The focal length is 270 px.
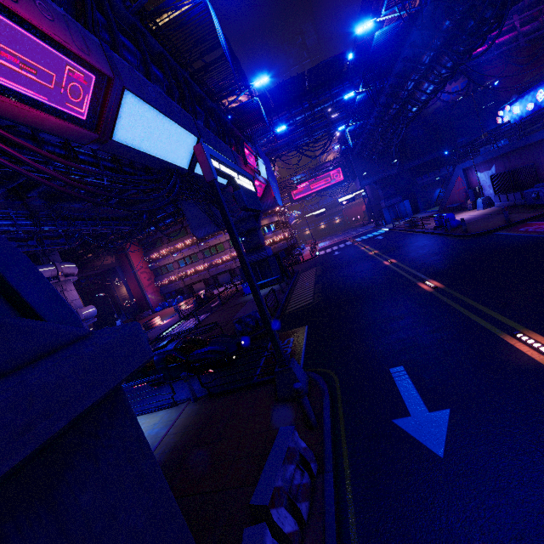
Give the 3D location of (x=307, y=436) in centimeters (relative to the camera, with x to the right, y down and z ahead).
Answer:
(77, 358, 592)

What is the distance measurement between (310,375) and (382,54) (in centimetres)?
1950

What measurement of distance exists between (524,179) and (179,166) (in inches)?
974

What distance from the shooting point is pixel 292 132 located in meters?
33.9

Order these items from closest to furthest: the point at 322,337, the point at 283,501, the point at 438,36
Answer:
the point at 283,501 < the point at 322,337 < the point at 438,36

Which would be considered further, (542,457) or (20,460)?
(542,457)

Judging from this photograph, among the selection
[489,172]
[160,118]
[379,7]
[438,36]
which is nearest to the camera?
[160,118]

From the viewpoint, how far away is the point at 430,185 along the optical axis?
41.8 m

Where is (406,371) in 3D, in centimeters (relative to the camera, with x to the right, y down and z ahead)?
(351, 260, 709)

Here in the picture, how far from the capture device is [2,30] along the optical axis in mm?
4590

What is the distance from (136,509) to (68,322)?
12.9ft

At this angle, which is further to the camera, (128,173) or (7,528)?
(128,173)

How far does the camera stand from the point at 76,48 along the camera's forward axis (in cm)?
575

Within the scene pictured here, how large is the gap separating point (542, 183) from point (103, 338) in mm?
25375

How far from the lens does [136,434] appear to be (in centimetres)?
286

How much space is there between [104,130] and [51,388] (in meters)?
7.43

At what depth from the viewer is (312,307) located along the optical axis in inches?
623

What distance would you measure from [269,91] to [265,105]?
9.30 feet

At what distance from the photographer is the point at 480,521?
3592 mm

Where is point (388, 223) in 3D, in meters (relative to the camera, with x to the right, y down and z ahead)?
(18.77, -7.71, 43.69)

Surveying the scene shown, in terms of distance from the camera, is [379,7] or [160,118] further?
[379,7]

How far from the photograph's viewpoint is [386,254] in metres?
22.5

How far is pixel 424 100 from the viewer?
22.0 meters
